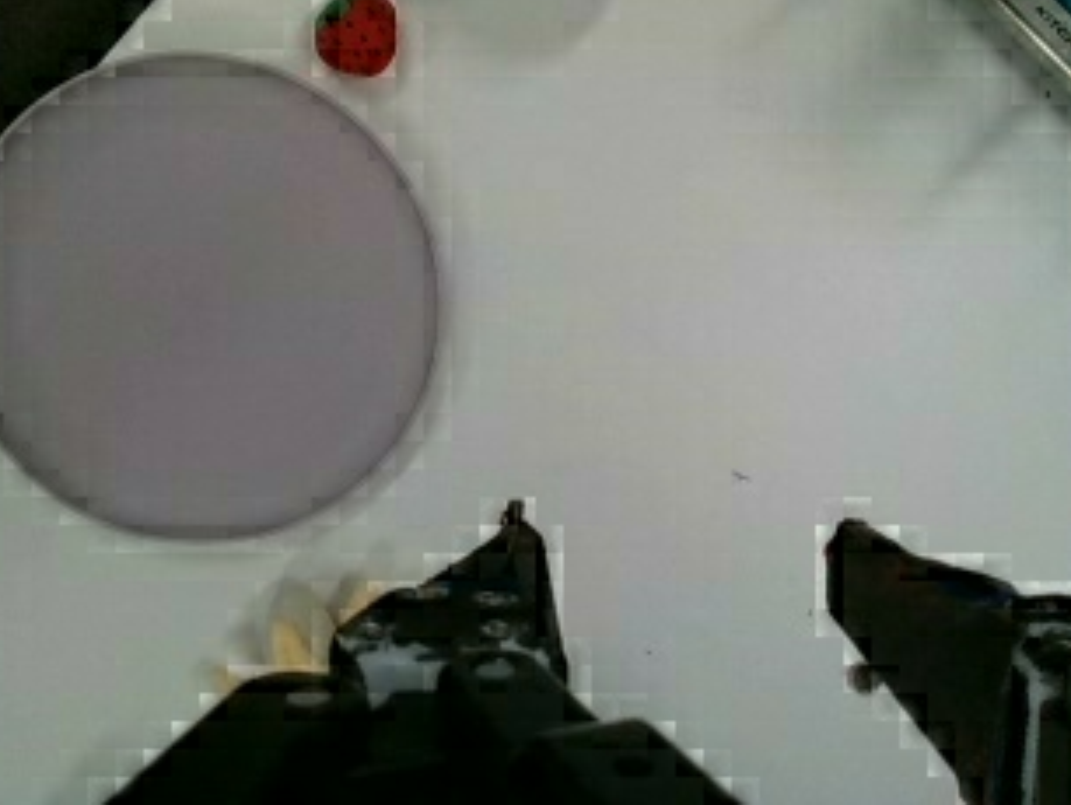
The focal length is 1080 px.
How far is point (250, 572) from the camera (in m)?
0.545
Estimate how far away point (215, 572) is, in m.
0.545
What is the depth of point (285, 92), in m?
0.518
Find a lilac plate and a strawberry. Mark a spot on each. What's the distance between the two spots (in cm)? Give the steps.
Lilac plate: at (194, 292), depth ≈ 51.9 cm
Strawberry: at (355, 29), depth ≈ 52.9 cm
Difference in the image plane ≈ 15.0 cm
Depth difference = 52.9 - 51.9 = 1.0 cm
Distance = √(difference in the image plane² + depth difference²) = √(15.0² + 1.0²) = 15.0 cm
